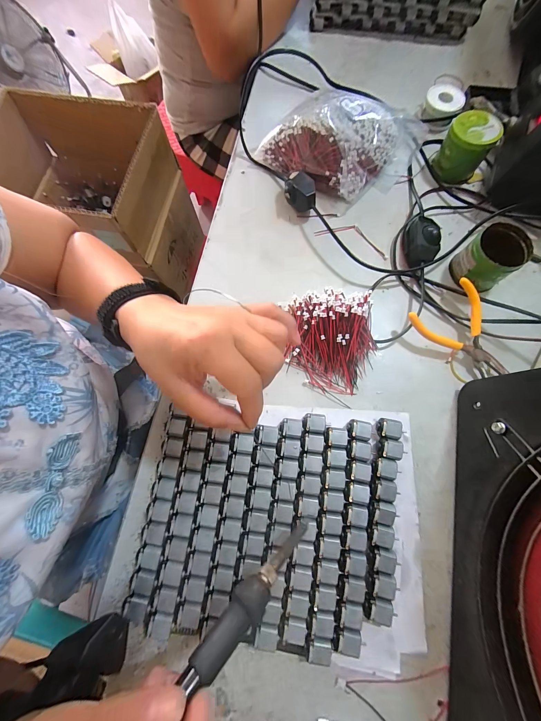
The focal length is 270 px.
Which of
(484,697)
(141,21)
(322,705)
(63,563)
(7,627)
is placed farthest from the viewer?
(141,21)

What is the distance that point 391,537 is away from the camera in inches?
9.79

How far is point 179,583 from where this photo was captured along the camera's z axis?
243 mm

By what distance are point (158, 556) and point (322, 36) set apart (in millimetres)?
782

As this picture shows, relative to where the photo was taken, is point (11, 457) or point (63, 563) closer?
point (11, 457)

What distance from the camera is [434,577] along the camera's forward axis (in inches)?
9.95

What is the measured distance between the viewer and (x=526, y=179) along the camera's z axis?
320mm

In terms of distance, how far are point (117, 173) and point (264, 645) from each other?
798mm

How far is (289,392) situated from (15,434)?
0.741 feet

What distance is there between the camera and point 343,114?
339mm

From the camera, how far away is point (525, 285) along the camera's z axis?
13.16 inches

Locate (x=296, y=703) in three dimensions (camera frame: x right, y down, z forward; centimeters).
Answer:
(2.3, 29.3, 23.0)

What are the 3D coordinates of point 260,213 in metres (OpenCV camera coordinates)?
(-0.013, -0.199, 0.365)

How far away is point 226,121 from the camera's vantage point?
610mm

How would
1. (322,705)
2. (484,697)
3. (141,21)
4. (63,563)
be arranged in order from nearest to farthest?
(484,697)
(322,705)
(63,563)
(141,21)

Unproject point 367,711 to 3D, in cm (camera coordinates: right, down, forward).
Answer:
(8.2, 29.7, 22.7)

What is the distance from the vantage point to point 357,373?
0.302m

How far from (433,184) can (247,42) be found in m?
0.412

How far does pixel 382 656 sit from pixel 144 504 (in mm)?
257

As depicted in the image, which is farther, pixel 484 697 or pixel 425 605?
pixel 425 605

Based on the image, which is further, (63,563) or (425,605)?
(63,563)

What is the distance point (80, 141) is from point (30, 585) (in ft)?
2.265

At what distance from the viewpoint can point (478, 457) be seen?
0.827 ft
